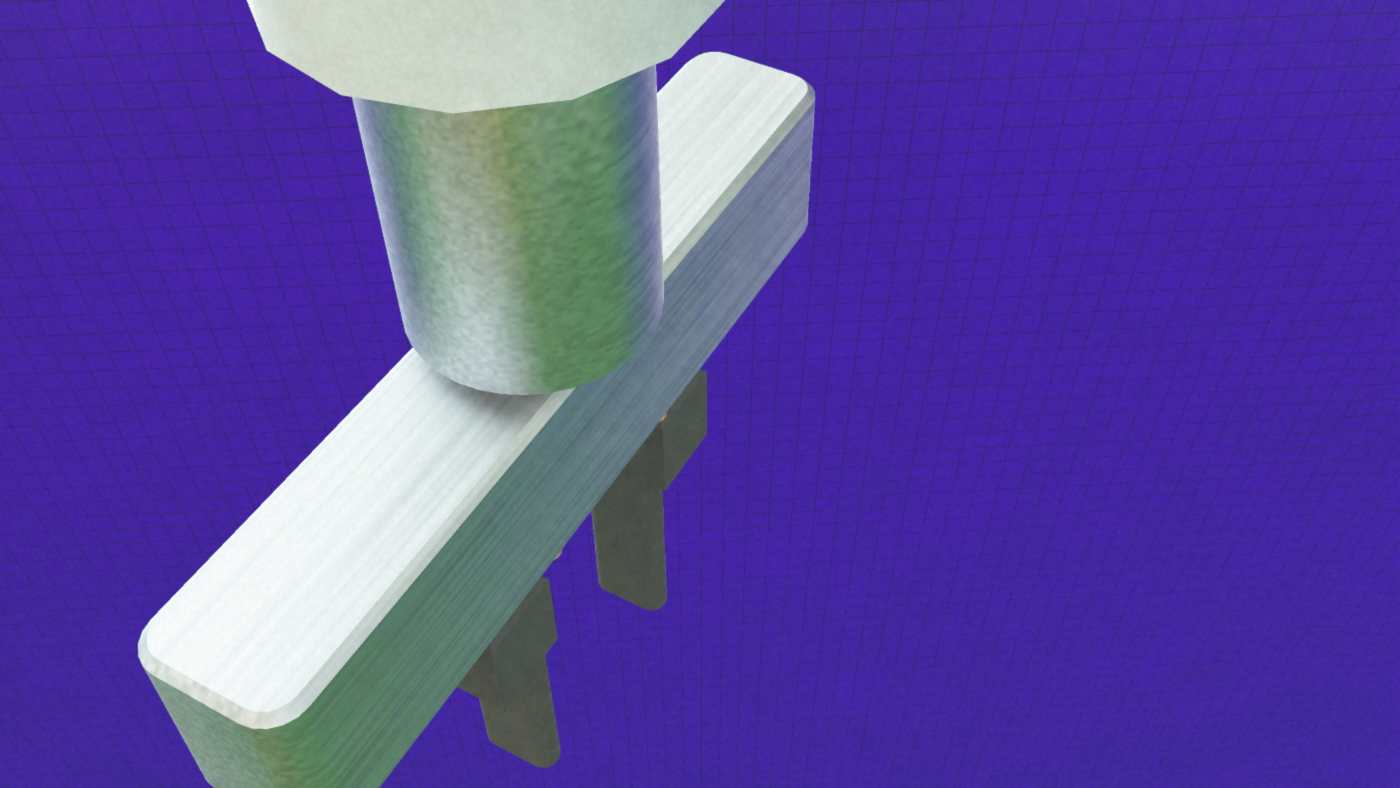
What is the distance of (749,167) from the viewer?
0.246m

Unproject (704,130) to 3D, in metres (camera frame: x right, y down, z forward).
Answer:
(0.001, -0.046, 0.252)

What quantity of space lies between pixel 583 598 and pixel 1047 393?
25.1cm

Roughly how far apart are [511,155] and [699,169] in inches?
2.95

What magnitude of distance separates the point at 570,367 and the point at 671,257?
0.035 metres

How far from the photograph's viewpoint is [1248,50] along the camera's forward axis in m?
0.482

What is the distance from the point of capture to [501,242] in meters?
0.184

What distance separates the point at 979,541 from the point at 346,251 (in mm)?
337

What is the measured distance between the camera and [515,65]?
154mm

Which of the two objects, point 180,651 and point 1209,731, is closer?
point 180,651

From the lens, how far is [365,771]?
7.76 inches

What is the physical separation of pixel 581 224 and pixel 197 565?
1.786ft

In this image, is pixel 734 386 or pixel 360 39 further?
pixel 734 386

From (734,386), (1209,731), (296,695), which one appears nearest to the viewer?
(296,695)

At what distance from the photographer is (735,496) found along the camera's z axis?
655mm

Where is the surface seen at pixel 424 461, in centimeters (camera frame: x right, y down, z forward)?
(-3.9, 1.0, 20.1)

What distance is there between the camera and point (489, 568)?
0.686 ft

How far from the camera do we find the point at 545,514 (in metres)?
0.220

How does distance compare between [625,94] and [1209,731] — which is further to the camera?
[1209,731]

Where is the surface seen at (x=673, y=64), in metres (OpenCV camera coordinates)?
(-0.009, -0.109, 0.473)

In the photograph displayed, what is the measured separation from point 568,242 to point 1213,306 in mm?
450

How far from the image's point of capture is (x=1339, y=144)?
1.692ft

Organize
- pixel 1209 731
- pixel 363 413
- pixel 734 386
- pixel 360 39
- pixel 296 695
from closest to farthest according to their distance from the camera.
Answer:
pixel 360 39, pixel 296 695, pixel 363 413, pixel 734 386, pixel 1209 731
